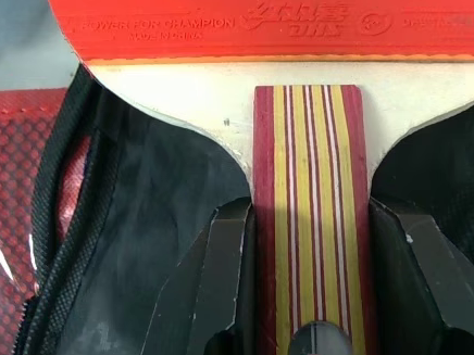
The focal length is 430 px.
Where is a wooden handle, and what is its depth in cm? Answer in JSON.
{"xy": [311, 174], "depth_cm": 8.7}
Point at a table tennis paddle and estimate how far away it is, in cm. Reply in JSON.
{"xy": [192, 5], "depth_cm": 10.9}
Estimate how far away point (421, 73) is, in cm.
10.3
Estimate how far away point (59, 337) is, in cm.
13.5
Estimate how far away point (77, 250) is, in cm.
13.9
